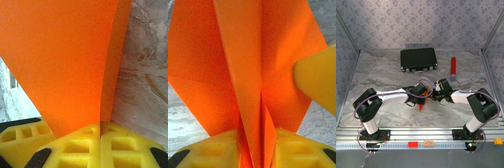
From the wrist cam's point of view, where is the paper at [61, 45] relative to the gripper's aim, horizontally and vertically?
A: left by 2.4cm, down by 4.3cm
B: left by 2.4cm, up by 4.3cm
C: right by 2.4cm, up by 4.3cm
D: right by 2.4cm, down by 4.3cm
B
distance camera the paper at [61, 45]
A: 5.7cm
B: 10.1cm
B
